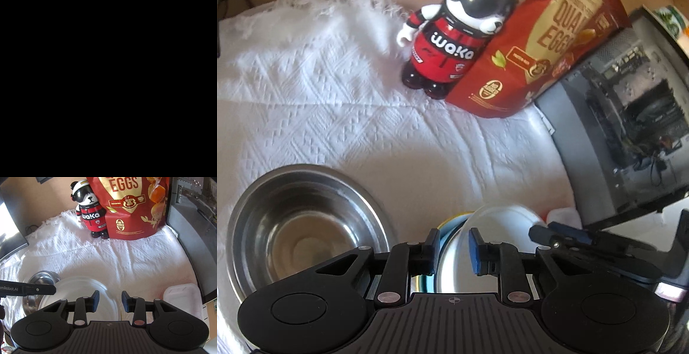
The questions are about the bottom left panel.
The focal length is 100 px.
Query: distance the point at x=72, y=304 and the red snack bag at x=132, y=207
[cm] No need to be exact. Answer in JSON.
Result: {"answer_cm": 28}
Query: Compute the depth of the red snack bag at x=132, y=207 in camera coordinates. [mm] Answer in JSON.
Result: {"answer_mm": 241}
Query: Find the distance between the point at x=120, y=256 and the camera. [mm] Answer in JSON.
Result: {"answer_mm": 334}
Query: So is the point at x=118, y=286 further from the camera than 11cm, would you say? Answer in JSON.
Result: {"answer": true}
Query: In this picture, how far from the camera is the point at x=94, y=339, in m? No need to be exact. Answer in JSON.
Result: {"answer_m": 0.04}
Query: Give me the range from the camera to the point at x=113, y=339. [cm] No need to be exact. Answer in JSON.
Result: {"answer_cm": 4}
